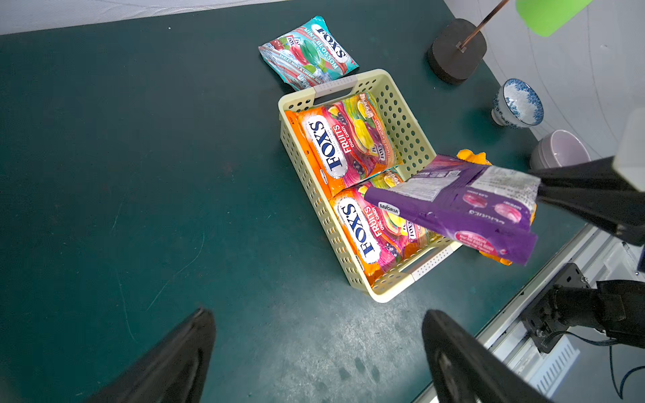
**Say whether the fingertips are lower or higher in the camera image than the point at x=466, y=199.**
lower

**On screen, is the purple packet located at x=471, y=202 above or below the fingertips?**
above

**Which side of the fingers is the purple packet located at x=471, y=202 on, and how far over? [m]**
right: 0.126 m

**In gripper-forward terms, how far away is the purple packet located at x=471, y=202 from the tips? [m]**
0.101 m

